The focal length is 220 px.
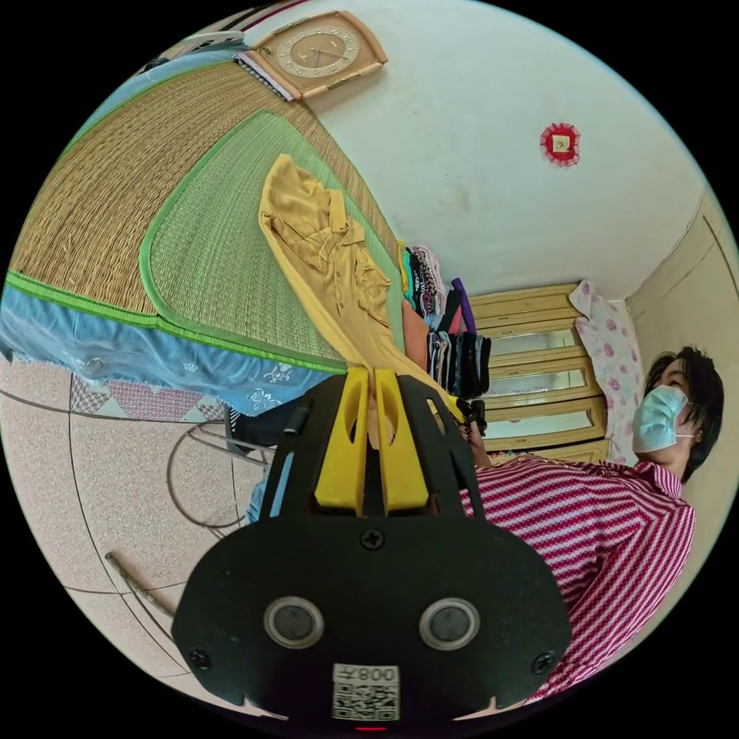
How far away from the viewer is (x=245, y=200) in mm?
265

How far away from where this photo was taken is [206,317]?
21.8cm

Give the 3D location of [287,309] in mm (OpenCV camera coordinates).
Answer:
(-150, -118, 358)

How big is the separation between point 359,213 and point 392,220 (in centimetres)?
40.9

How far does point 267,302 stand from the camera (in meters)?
0.318

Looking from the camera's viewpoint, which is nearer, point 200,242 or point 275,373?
point 200,242

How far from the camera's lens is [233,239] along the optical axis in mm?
257

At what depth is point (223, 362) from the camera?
261mm

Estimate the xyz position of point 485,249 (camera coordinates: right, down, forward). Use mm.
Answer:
(748, -843, 1179)

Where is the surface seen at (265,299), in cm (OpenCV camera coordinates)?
(-17.3, -12.4, 31.4)

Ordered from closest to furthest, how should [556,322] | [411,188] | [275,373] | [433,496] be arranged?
[433,496] → [275,373] → [411,188] → [556,322]

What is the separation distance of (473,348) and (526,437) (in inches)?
33.90

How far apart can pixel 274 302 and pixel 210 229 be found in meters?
0.162

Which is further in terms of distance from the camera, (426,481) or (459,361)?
(459,361)

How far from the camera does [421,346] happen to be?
108.1cm

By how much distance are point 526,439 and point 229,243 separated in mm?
1911

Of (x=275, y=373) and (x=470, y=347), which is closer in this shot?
(x=275, y=373)

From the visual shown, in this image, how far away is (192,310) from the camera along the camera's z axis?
0.199 metres

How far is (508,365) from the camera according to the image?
1.577 meters

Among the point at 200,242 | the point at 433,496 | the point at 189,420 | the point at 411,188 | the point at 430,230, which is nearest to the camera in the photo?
the point at 433,496

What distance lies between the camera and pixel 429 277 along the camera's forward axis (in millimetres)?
1083

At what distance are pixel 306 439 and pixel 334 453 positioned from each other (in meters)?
0.012

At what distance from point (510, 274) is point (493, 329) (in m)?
0.479
